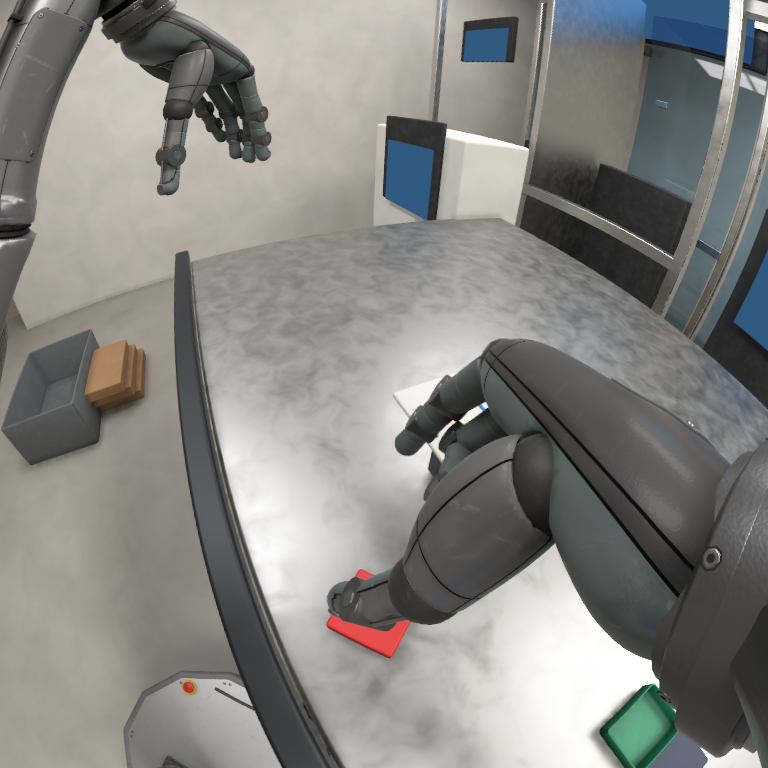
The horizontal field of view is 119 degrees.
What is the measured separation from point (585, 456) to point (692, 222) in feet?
5.620

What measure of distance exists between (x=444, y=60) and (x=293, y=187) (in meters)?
1.937

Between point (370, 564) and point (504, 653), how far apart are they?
21.9 cm

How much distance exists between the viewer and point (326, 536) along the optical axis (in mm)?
489

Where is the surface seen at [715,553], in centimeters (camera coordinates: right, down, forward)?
(5.0, 2.5, 3.6)

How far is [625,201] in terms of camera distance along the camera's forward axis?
6.202 feet

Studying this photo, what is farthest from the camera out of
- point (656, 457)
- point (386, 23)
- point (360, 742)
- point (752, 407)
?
point (386, 23)

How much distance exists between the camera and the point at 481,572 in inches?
3.35

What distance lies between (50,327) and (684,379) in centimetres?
407.4

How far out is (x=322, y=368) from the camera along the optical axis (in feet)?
2.457

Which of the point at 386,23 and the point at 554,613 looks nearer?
the point at 554,613

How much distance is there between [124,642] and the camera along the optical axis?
0.890 meters

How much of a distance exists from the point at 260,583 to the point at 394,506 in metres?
0.224

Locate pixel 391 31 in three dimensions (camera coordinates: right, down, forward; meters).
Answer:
(0.065, -3.046, 2.180)

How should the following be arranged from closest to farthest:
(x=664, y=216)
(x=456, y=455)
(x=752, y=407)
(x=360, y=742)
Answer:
(x=456, y=455), (x=360, y=742), (x=752, y=407), (x=664, y=216)

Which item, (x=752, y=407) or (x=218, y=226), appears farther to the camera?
(x=218, y=226)

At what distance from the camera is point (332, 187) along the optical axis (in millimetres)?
3035

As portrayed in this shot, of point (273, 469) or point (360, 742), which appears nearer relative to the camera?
point (360, 742)

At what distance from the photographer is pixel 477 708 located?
1.034 feet

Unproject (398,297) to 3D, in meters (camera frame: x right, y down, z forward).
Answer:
(0.039, -0.231, 0.973)

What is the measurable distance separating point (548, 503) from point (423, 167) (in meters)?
1.830

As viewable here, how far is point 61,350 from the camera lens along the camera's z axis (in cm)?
171.6

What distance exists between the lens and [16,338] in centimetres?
218.4
